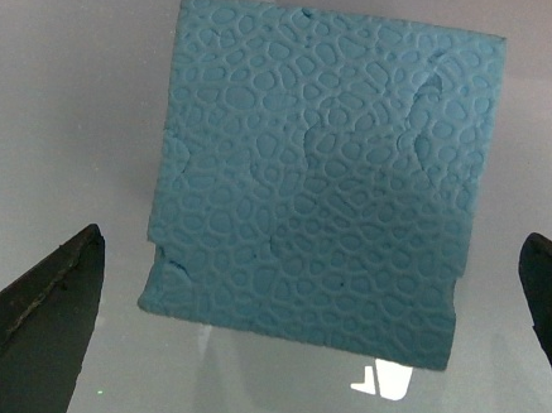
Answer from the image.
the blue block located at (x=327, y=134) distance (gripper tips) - 1.0 inches
